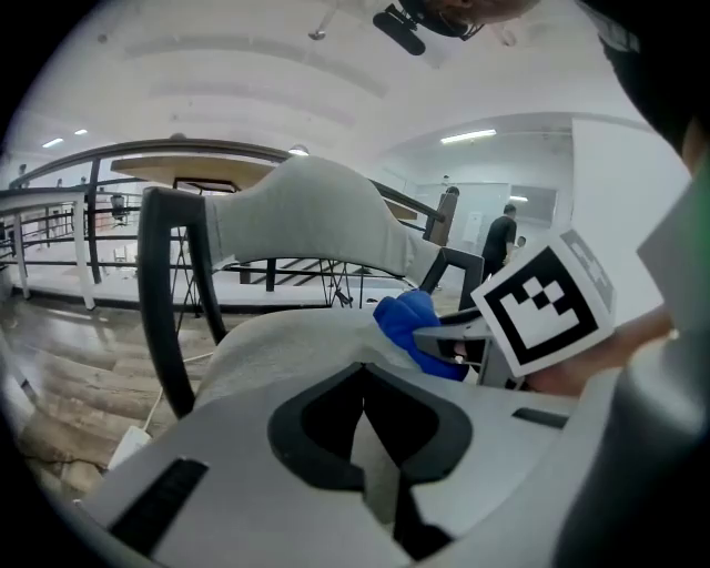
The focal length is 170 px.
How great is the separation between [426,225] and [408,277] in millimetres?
1448

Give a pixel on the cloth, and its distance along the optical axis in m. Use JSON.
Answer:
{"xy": [413, 325], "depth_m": 0.211}

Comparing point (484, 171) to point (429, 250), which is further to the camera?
point (484, 171)

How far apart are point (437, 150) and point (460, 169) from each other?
673 mm

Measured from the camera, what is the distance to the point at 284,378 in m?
0.165

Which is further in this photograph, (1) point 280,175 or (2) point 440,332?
(1) point 280,175

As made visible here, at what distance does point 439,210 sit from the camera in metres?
1.680

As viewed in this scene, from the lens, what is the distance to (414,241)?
1.390ft

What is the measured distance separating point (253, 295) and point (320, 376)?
1.044 m

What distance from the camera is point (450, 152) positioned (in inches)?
111.96

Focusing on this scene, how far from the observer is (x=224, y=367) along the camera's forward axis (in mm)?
156

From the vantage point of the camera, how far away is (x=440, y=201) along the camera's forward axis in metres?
1.675

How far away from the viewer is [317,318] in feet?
1.032

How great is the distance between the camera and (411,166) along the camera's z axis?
3706 millimetres

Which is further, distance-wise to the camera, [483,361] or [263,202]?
[263,202]

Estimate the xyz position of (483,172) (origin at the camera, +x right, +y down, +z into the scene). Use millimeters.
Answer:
(2601, -2304, 2638)

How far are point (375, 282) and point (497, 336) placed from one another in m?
1.519

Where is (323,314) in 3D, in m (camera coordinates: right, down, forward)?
(-0.072, 0.066, 0.339)
